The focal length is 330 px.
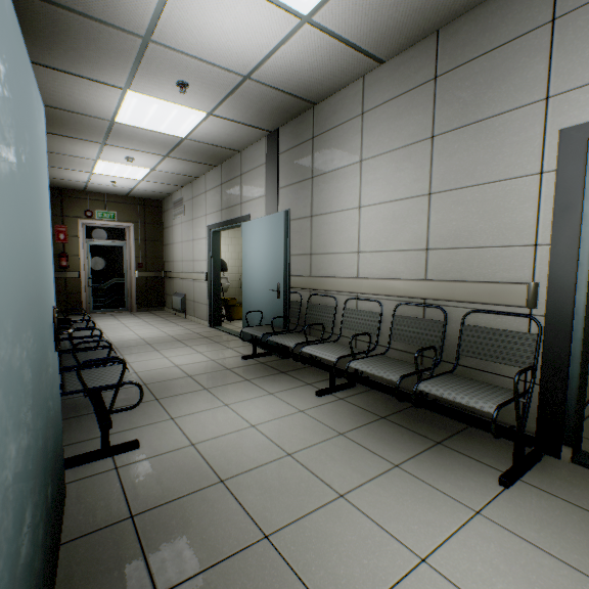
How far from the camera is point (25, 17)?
103 inches

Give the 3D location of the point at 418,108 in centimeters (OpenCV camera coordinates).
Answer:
(112, -167, 302)

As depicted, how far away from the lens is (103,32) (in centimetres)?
279

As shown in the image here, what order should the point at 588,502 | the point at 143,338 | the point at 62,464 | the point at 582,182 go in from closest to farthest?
the point at 62,464 < the point at 588,502 < the point at 582,182 < the point at 143,338

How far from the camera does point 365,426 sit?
8.75ft

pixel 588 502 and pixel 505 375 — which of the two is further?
pixel 505 375

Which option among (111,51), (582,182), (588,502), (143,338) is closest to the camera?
(588,502)

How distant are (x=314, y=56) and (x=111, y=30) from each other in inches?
70.4

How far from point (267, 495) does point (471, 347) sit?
6.18 feet

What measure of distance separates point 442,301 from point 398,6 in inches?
92.5

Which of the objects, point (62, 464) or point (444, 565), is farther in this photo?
point (62, 464)

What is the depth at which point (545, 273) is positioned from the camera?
232 centimetres

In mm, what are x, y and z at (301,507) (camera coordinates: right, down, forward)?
(33, 1144, 1741)

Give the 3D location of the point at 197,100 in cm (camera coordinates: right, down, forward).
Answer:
(-117, -234, 394)

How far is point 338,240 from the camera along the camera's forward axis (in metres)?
3.88

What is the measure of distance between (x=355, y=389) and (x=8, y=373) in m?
3.19

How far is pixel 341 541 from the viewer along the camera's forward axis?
1532mm

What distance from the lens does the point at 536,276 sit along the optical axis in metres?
2.36

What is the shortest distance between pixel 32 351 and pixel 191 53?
3221mm

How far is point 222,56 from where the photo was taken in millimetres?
3134

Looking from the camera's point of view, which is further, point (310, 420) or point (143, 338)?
point (143, 338)

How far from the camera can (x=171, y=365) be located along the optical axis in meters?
4.24

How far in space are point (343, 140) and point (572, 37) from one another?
2.02m
